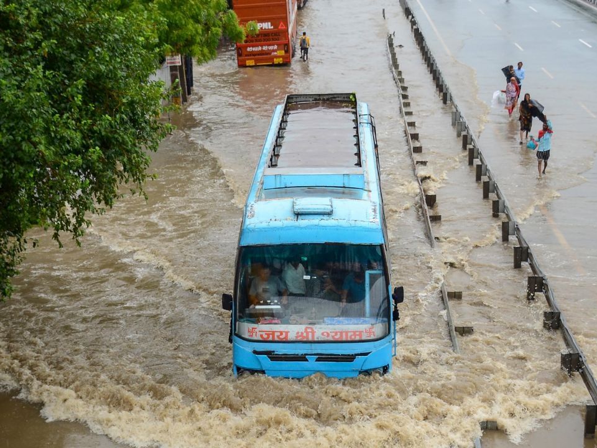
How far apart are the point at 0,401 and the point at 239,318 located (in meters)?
3.68

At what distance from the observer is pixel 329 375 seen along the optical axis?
10.3 meters

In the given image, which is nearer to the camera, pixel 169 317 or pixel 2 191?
pixel 2 191

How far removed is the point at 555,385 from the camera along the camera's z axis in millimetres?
10751

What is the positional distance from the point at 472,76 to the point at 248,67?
10.4 m

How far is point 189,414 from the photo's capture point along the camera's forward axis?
10.4 meters

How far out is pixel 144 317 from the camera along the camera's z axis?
13665mm

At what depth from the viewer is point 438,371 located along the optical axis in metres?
11.1

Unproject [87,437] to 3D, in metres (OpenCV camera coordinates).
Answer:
(-2.61, 2.64, 10.22)

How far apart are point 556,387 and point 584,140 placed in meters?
13.6

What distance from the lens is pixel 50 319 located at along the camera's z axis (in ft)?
45.0

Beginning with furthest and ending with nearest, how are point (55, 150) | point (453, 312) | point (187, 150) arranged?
point (187, 150), point (453, 312), point (55, 150)

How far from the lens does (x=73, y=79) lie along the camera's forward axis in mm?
10500

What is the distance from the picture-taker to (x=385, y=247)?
413 inches

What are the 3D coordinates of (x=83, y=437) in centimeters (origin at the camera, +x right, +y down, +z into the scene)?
(-266, 264, 1025)

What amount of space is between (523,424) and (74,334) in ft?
23.2

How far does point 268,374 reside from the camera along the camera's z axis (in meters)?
10.3

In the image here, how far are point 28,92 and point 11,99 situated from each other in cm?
44

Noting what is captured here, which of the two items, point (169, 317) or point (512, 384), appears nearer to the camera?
point (512, 384)

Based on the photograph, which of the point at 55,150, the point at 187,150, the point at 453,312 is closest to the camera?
the point at 55,150

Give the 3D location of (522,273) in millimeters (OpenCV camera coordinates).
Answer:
(4013, 888, 14668)

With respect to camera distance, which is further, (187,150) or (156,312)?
(187,150)

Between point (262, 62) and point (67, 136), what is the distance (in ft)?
88.1
